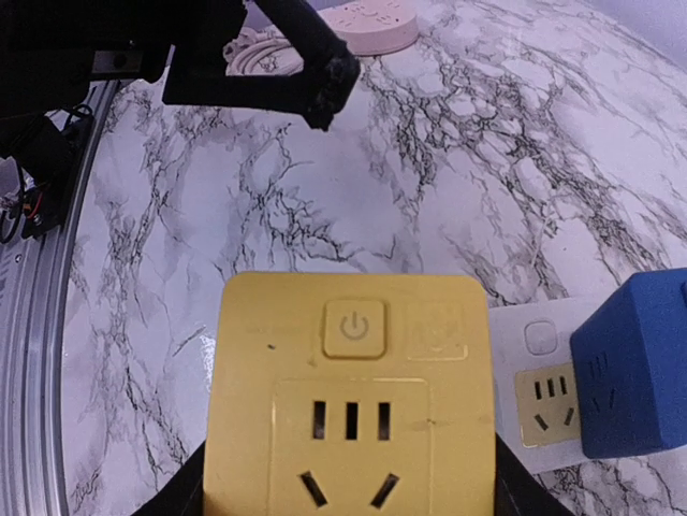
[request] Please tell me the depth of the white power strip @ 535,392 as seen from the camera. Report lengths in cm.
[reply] About 13.6 centimeters
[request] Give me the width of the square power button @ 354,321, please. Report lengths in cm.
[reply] About 1.2 centimeters
